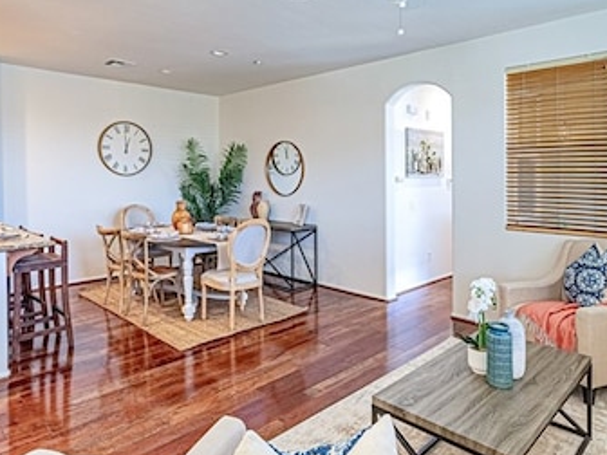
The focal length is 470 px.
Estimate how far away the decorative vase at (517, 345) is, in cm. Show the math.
Edge pixels: (508, 310), (523, 376)
Physical size: about 30.3 cm
Apparent size = sqrt((523 - 508)^2 + (376 - 310)^2) = 68 px
Depth = focal length * physical size / apparent size = 470 * 30.3 / 68 = 209.4 cm
